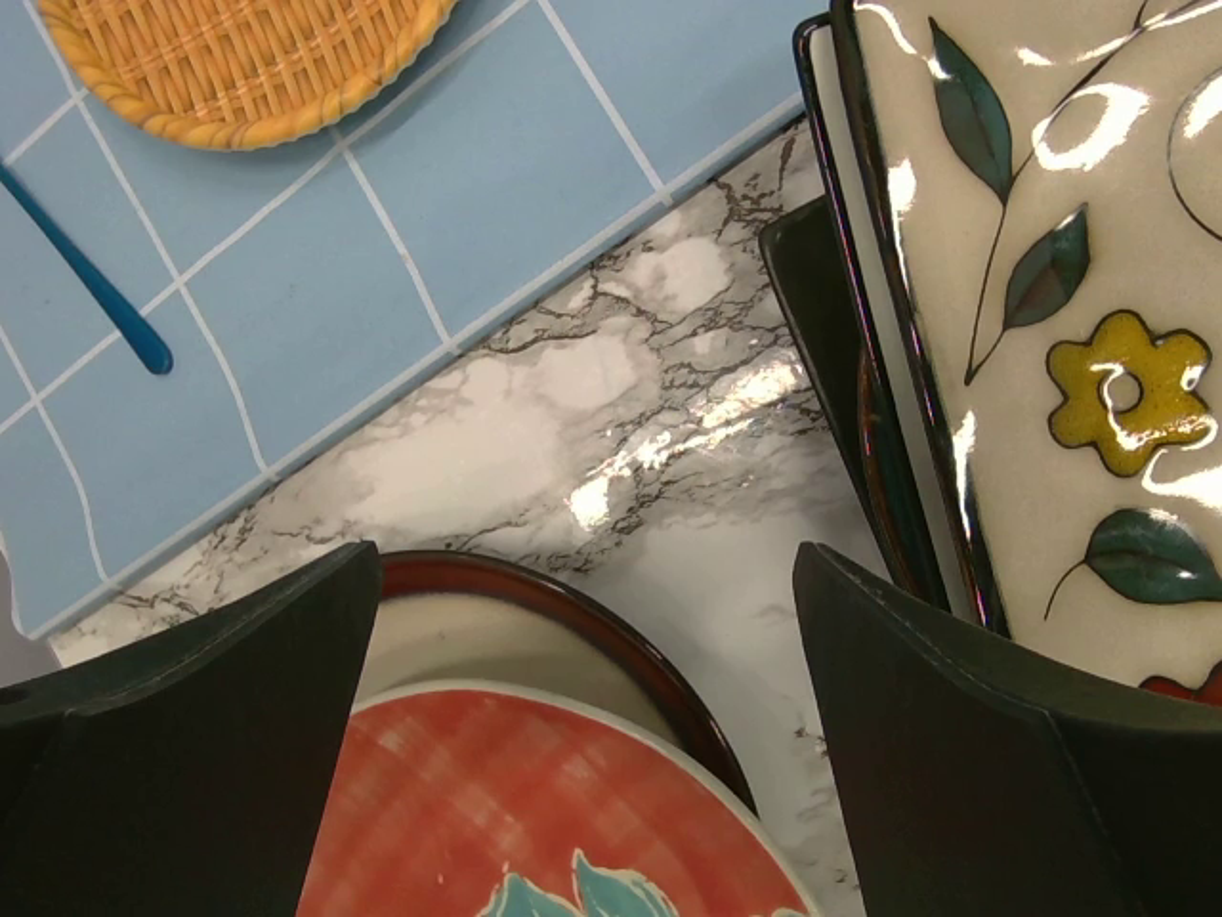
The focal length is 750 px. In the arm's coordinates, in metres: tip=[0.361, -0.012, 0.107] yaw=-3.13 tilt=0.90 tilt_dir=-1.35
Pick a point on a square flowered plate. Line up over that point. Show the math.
Square flowered plate: at (1020, 153)
Going straight down, the gripper lands at: (670, 526)
Gap right in the image ≈ 0.087 m
Gap up in the image ≈ 0.085 m
Image right, in the arm's axes = (cos(yaw), sin(yaw)) = (cos(-3.13), sin(-3.13)) = (-1.000, -0.012)
Image up, in the arm's axes = (-sin(yaw), cos(yaw)) = (0.012, -1.000)
Move = gap right × image right + gap up × image up = 0.087 × (-1.000, -0.012) + 0.085 × (0.012, -1.000) = (-0.086, -0.086) m
New position = tip + move = (0.361, -0.012) + (-0.086, -0.086) = (0.275, -0.098) m
Distance to move = √((-0.086)² + (-0.086)²) = 0.122 m
Lined up already (within 0.02 m)? 0.122 ≥ 0.02, so no
